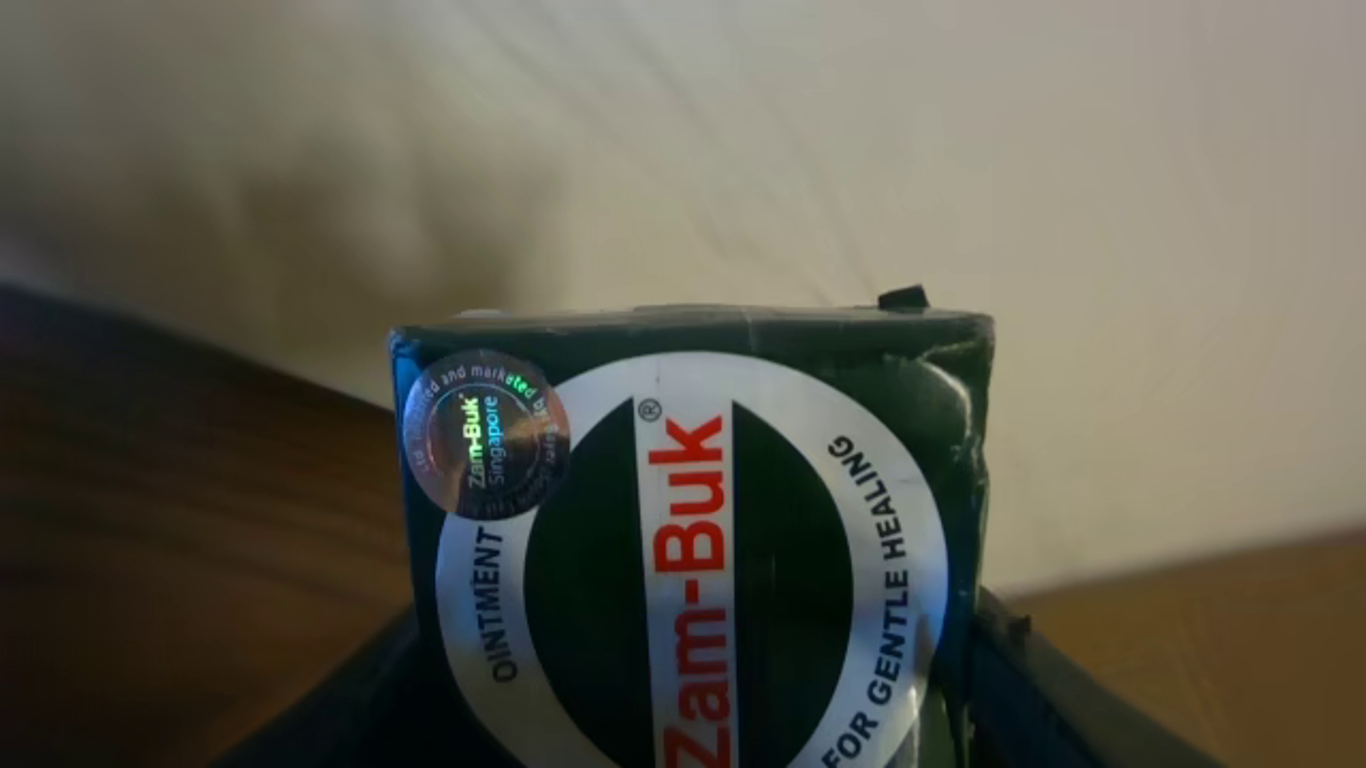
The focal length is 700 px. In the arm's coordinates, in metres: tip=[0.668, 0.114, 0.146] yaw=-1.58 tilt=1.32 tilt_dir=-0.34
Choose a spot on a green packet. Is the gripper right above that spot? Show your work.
Green packet: at (694, 470)
Where the gripper would land: (675, 634)
Error right in the picture ≈ -0.027 m (as if seen from straight overhead; perspective puts the point's pixel right of the landing spot)
Error up in the picture ≈ 0.004 m
Picture right, in the arm's axes = (cos(yaw), sin(yaw)) = (cos(-1.58), sin(-1.58)) = (-0.009, -1.000)
Picture up, in the arm's axes = (-sin(yaw), cos(yaw)) = (1.000, -0.009)
Move = error right × picture right + error up × picture up = -0.027 × (-0.009, -1.000) + 0.004 × (1.000, -0.009) = (0.004, 0.027) m
Goal = tip + move = (0.668, 0.114) + (0.004, 0.027) = (0.672, 0.141) m
Distance to move = √(0.004² + 0.027²) = 0.027 m
Lined up (within 0.02 m)? 0.027 ≥ 0.02, so no
